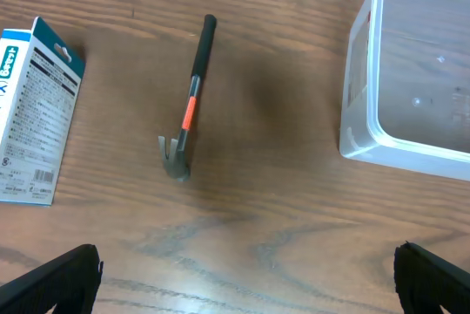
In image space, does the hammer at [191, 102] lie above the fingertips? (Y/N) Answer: Y.
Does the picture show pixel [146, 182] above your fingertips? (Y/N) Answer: Y.
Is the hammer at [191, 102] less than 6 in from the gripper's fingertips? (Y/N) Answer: N
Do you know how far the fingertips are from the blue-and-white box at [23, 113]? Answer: Measured from the fingertips, the blue-and-white box at [23, 113] is 23.1 cm away.
